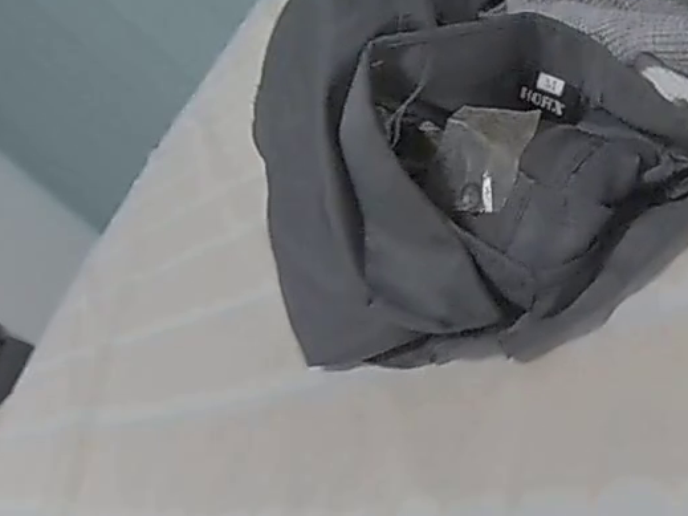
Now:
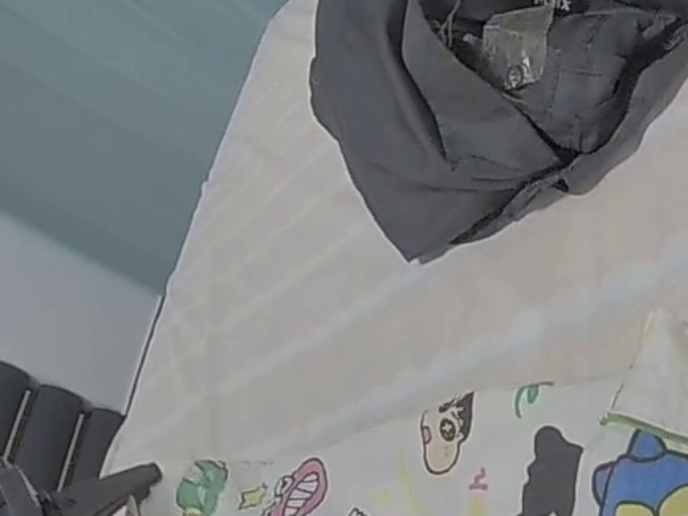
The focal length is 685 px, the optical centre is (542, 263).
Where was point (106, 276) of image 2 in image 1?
[56, 209]
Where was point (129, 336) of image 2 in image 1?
[53, 287]
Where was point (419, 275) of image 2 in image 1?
[317, 384]
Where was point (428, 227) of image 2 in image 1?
[336, 337]
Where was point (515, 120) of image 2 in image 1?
[456, 256]
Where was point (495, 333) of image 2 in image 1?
[379, 510]
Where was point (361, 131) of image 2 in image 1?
[282, 199]
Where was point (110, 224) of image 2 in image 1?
[72, 159]
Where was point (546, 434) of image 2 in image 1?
out of view
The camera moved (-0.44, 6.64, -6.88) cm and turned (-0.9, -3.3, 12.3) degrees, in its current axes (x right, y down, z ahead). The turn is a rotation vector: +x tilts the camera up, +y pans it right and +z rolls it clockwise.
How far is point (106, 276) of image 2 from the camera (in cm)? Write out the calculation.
Same point in image 1: (56, 209)
Lens distortion: too large to triangulate
Depth: about 211.2 cm
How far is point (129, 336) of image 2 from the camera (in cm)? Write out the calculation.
Same point in image 1: (53, 287)
Lens distortion: too large to triangulate
Depth: about 210.3 cm
